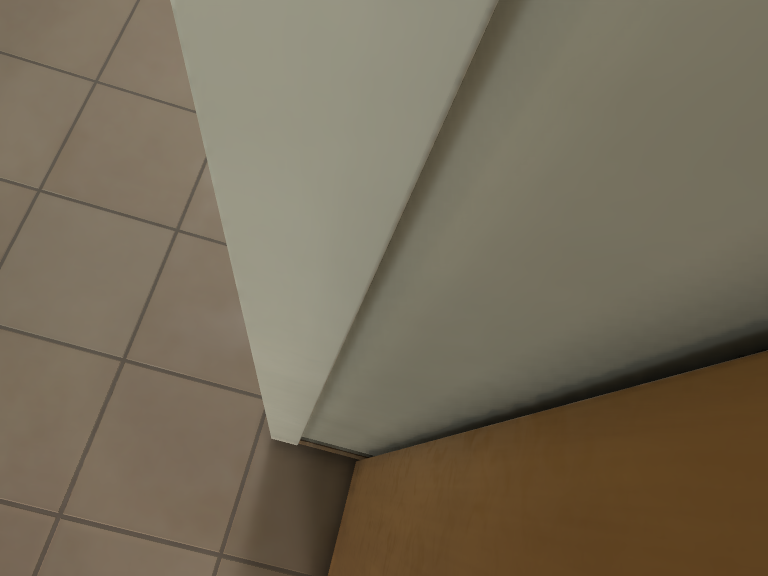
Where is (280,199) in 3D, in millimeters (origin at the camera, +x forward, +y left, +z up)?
(167, 30, 26)

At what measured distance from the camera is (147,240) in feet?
4.13

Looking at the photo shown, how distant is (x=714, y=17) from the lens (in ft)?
0.31

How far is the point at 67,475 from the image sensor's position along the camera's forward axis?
3.571 feet

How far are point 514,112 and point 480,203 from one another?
0.136 ft

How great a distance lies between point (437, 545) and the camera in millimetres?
467

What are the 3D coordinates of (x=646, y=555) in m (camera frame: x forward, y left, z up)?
(0.211, -0.096, -0.098)

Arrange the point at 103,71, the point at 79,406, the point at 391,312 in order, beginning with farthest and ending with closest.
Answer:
the point at 103,71, the point at 79,406, the point at 391,312

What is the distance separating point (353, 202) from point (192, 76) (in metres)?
0.05

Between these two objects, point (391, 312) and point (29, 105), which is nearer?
point (391, 312)

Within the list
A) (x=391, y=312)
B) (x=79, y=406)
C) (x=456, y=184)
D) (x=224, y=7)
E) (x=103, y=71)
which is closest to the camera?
(x=224, y=7)

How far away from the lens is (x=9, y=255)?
3.931 ft

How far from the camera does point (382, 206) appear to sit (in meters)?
0.16

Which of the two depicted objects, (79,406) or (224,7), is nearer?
(224,7)

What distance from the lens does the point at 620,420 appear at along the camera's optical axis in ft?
0.83

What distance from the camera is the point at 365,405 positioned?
0.56 m

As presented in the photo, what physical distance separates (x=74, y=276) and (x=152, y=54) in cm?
58.8

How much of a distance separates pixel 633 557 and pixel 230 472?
1.04 meters

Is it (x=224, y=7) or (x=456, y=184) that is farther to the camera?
(x=456, y=184)

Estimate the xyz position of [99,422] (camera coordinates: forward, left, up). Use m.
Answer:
(1.128, 0.558, -0.264)

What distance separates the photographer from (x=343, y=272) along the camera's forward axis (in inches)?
8.25

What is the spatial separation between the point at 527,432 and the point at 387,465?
48.6 centimetres

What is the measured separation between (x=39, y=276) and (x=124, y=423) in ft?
1.18
